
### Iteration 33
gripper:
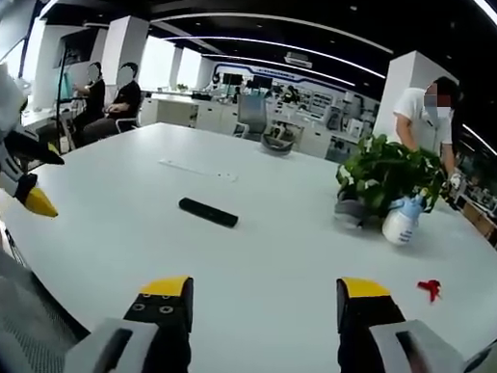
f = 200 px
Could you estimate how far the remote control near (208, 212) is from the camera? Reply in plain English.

The camera is 482 mm from the remote control near (208, 212).

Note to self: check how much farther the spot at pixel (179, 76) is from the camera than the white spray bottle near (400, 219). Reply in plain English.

Roughly 4391 mm.


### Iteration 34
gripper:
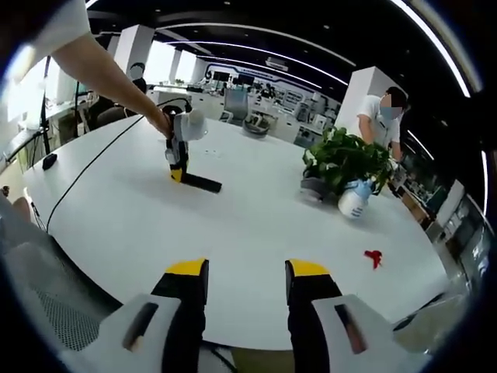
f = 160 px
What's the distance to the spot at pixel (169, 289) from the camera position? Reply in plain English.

I'd estimate 70 mm.


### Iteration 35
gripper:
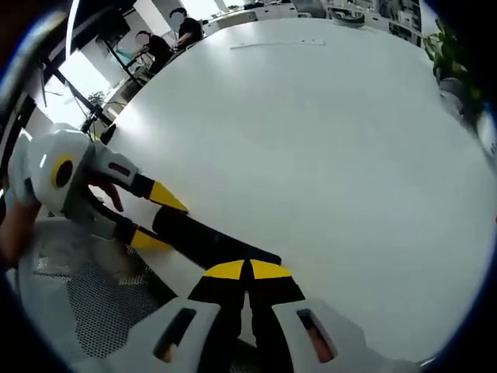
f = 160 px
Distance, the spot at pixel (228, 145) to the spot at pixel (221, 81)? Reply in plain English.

Close to 200 mm.

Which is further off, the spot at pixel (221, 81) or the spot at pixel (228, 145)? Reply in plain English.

The spot at pixel (221, 81) is further away.

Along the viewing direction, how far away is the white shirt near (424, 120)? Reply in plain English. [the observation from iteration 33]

Approximately 888 mm.


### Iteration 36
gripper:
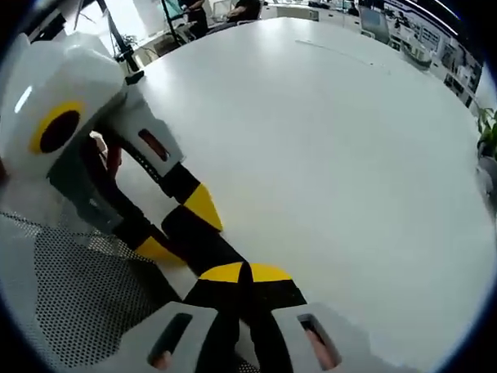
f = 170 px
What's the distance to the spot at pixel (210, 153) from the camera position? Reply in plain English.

About 192 mm from the camera.

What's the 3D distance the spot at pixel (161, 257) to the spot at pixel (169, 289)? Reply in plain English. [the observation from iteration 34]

roughly 220 mm

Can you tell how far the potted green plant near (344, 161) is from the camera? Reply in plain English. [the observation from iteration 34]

Roughly 487 mm from the viewpoint.


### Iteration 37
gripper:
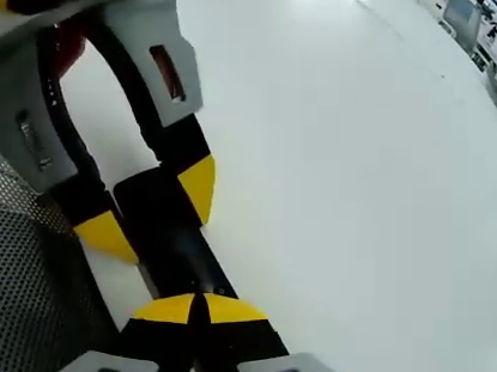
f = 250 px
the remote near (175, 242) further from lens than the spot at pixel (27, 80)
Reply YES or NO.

YES.

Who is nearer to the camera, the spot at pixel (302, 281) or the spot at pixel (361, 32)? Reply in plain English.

Going with the spot at pixel (302, 281).

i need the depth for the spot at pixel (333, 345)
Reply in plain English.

Around 138 mm.

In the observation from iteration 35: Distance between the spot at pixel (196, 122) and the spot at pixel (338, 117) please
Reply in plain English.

Estimated: 223 mm.

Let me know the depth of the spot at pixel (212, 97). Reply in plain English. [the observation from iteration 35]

It's about 279 mm away.

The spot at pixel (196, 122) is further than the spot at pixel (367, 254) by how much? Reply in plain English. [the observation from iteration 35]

It's 148 mm farther away.

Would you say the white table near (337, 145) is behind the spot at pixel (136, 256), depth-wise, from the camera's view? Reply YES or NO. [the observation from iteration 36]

YES.

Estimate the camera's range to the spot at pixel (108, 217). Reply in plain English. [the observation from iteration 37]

Its depth is about 111 mm.

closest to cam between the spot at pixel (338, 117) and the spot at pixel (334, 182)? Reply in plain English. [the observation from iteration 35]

The closer one is the spot at pixel (334, 182).

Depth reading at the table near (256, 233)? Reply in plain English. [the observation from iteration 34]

It's 364 mm away.

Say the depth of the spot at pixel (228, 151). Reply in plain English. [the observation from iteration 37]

Close to 176 mm.

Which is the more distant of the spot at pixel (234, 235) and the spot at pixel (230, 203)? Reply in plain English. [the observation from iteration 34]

The spot at pixel (230, 203) is the farther one.

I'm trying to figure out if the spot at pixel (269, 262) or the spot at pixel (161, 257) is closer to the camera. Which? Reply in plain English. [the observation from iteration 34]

The spot at pixel (161, 257) is closest.

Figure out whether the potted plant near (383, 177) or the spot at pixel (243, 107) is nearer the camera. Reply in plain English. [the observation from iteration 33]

Should be the potted plant near (383, 177).

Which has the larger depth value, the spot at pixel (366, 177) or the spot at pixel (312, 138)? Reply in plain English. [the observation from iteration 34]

I think the spot at pixel (312, 138).

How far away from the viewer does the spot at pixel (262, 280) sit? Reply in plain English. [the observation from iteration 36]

The spot at pixel (262, 280) sits about 90 mm away.

